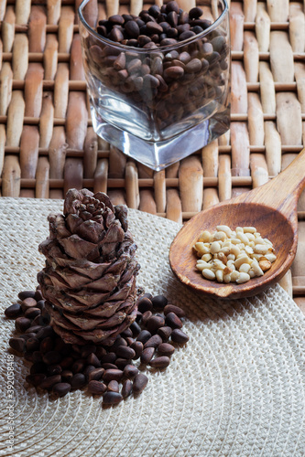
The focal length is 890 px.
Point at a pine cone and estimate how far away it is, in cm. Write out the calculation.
Pixel: (89, 270)
Edges: (85, 189), (92, 341)
Apparent span = √((92 − 85)² + (341 − 189)²) = 152 px
Real span ≈ 7.9 cm
Distance from the camera = focal length × real span / apparent span = 890 × 7.9 / 152 = 46.3 cm
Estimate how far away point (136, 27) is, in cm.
59.4
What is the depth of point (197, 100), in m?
0.584
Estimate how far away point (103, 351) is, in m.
0.484
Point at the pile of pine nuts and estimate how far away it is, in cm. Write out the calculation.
Pixel: (234, 254)
Edges: (197, 254), (274, 254)
Apparent span = 274 − 197 = 77 px
Real span ≈ 4.6 cm
Distance from the camera = focal length × real span / apparent span = 890 × 4.6 / 77 = 53.2 cm
